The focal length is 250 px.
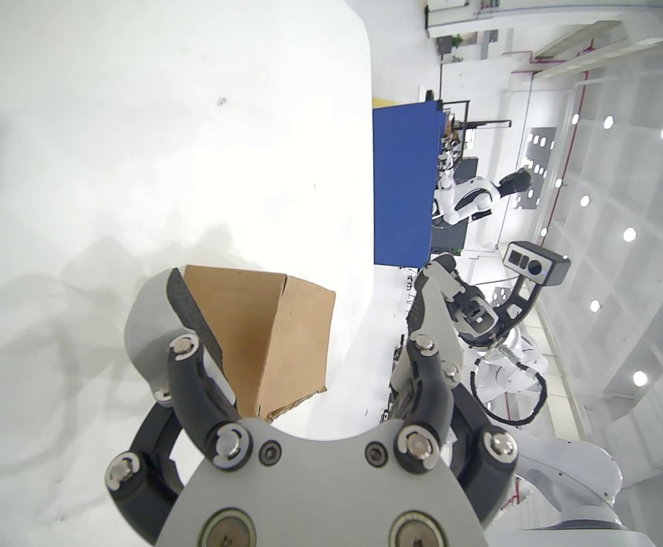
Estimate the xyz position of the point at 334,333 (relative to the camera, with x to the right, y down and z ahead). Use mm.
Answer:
(5, 110, 454)

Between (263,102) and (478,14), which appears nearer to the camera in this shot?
(263,102)

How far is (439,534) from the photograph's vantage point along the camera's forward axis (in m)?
0.046

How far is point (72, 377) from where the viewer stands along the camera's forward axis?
0.109 meters

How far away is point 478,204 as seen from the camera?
207.4 cm

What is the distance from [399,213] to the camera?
3.295ft

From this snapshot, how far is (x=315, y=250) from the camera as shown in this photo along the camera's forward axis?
13.79 inches

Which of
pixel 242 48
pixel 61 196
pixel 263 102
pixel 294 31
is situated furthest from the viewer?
pixel 294 31

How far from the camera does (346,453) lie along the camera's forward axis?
0.187ft

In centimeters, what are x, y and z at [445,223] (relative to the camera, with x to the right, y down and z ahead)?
(102.9, -45.4, 228.1)

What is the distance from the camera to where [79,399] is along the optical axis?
112 millimetres

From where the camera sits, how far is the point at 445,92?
571.8 centimetres

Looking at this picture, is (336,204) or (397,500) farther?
(336,204)

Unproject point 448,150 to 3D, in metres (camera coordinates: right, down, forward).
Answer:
(1.167, -1.219, 2.504)

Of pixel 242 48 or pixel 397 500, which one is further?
pixel 242 48

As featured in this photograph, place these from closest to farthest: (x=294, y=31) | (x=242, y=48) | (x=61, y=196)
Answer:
(x=61, y=196), (x=242, y=48), (x=294, y=31)

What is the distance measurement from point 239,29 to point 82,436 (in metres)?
0.288

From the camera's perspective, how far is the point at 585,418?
426.9 cm

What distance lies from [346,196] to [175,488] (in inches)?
17.00

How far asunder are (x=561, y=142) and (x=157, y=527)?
7.849 metres

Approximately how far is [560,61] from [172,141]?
27.338ft

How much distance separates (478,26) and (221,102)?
6932 millimetres

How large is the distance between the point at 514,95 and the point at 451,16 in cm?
215.1
